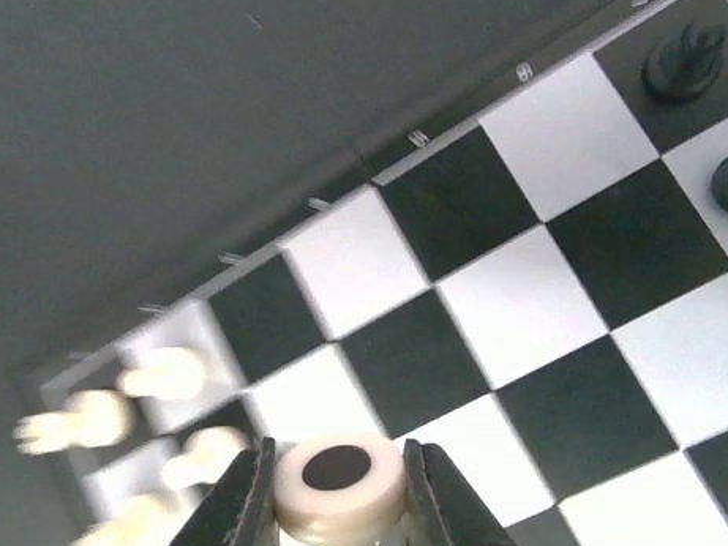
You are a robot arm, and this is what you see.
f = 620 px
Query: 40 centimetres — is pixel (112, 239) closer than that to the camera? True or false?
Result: True
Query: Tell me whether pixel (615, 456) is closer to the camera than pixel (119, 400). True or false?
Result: True
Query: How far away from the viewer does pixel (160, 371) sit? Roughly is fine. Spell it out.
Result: Eighteen centimetres
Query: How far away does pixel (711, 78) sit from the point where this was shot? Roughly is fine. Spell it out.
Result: Fifteen centimetres
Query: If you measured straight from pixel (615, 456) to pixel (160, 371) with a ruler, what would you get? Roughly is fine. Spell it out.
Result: Twelve centimetres
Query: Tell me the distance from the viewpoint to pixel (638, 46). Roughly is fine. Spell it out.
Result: Sixteen centimetres
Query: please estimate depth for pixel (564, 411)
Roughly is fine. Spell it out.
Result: Sixteen centimetres
